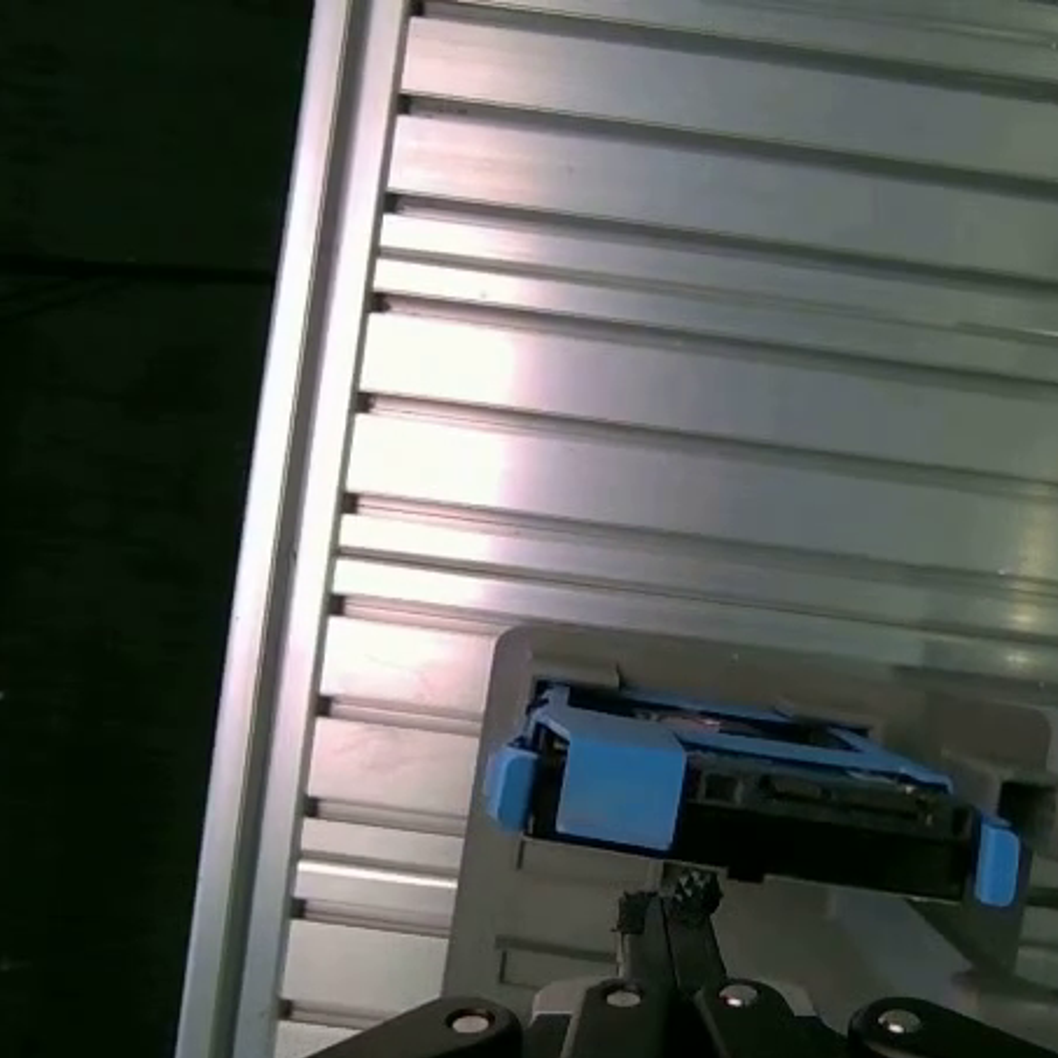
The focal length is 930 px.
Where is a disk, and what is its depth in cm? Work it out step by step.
Location: (818, 818)
Edge pixels: (492, 753), (1021, 835)
Span in pixels = sqrt((1021 - 492)**2 + (835 - 753)**2) = 535 px
True span ~ 11.5 cm
Distance from the camera = focal length * true span / span in pixels = 930 * 11.5 / 535 = 20.0 cm
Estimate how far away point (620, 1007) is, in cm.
11.2
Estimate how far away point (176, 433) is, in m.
1.15
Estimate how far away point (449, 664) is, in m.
0.36
